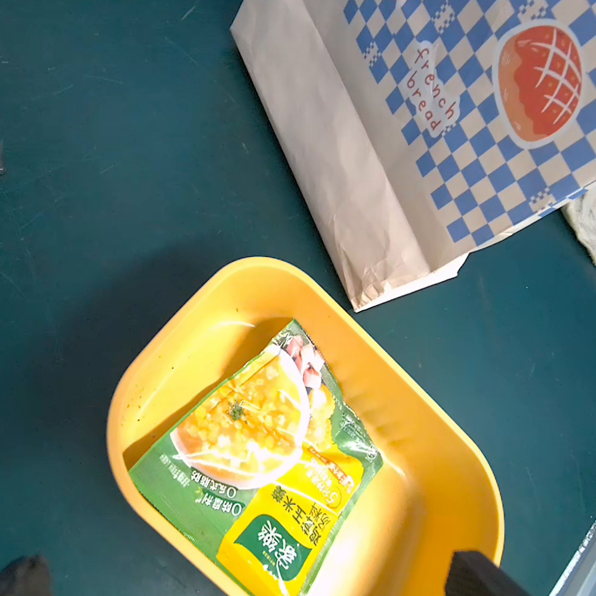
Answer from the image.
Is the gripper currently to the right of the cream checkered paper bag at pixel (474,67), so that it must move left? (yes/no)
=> No.
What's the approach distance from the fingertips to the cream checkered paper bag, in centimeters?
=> 21.1 cm.
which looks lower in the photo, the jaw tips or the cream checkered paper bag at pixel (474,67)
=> The jaw tips.
